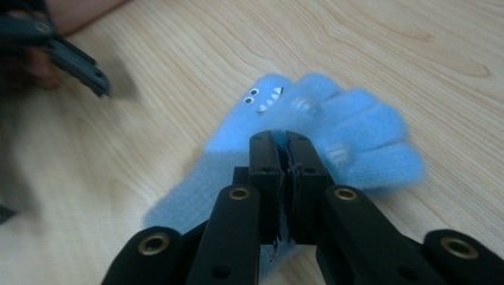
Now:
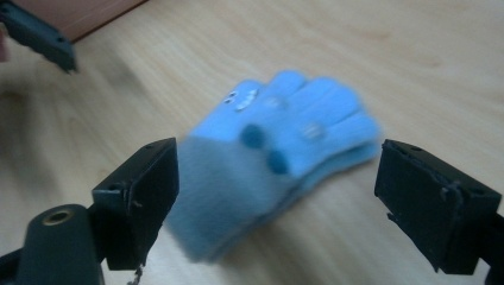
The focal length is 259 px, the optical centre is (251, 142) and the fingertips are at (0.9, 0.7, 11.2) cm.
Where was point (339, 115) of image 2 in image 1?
[376, 141]
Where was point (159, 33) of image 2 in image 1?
[174, 24]
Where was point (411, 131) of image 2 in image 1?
[453, 154]
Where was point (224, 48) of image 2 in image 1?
[245, 43]
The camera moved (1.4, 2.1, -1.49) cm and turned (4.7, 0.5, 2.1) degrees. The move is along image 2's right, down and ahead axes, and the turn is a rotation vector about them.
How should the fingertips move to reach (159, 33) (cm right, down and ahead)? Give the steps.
In image 1: (174, 24)
Lens distortion: small
With the camera's turn undone = (174, 24) rotated by (-4.7, -0.5, -2.1) degrees = (170, 51)
Parallax in y = 51 − 33 = 18 px
Pixels from centre = 51 − 142 = -91 px
Depth = (focal length × move down − pixels from centre × move ahead) / parallax = (259 × 2.1 − (-91) × (-1.49)) / 18 = (543.9 − 135.59) / 18 = 408.31 / 18 = 22.7 cm
Right of the camera = (x − centre x) × depth / focal length = (159 − 251) × 22.7 / 259 = -8.1 cm
Down from the camera = (y − centre y) × depth / focal length = (33 − 142) × 22.7 / 259 = -9.6 cm
From the fingertips = (right, down, depth) − fingertips = (-8.1, -9.6, 22.7) − (0.9, 0.7, 11.2) = (-9.0, -10.3, 11.5) cm
If I closed now, would that point be between the fingertips? no
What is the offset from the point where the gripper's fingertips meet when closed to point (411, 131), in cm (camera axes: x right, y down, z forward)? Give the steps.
In image 1: (453, 154)
Lens distortion: small
With the camera's turn undone = (453, 154) rotated by (-4.7, -0.5, -2.1) degrees = (451, 168)
Parallax in x = 451 − 411 = 40 px
Pixels from centre = 451 − 251 = 200 px
Depth = (focal length × move right − pixels from centre × move ahead) / parallax = (259 × 1.4 − 200 × (-1.49)) / 40 = (362.6 − (-298)) / 40 = 660.6 / 40 = 16.5 cm
Right of the camera = (x − centre x) × depth / focal length = (411 − 251) × 16.5 / 259 = 10.2 cm
Down from the camera = (y − centre y) × depth / focal length = (131 − 142) × 16.5 / 259 = -0.7 cm
From the fingertips = (right, down, depth) − fingertips = (10.2, -0.7, 16.5) − (0.9, 0.7, 11.2) = (9.3, -1.4, 5.3) cm
If I closed now, would that point be between the fingertips? no
